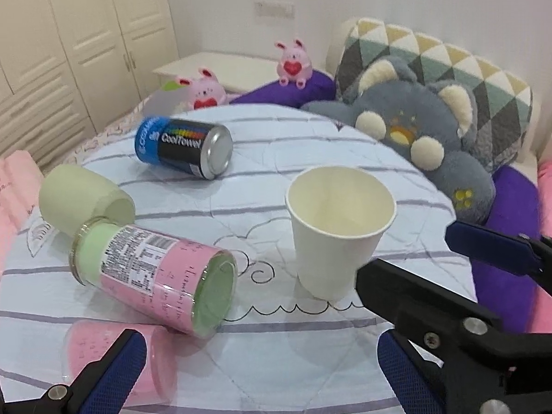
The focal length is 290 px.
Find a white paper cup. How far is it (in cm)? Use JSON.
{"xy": [341, 210], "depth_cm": 22.2}
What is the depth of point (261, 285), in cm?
23.8
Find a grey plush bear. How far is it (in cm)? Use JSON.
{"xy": [429, 123], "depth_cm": 61.5}
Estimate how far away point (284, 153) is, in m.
0.344
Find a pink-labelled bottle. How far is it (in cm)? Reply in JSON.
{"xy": [174, 280], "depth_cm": 17.6}
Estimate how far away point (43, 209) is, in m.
0.246
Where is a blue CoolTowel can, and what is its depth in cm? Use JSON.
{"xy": [197, 149], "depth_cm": 28.4}
